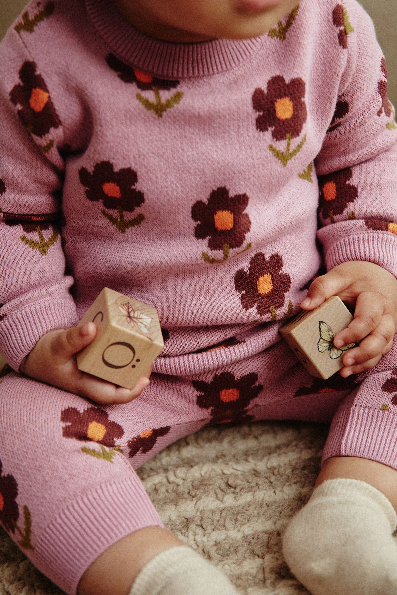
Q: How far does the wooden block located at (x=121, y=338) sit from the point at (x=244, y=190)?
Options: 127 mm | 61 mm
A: 127 mm
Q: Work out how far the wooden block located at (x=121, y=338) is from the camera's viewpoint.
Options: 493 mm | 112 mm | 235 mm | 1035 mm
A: 493 mm
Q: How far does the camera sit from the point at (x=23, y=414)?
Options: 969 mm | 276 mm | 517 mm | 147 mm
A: 517 mm
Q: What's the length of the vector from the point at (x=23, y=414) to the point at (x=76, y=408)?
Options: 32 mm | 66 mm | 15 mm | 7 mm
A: 32 mm
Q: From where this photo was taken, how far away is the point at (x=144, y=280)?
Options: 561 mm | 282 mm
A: 561 mm
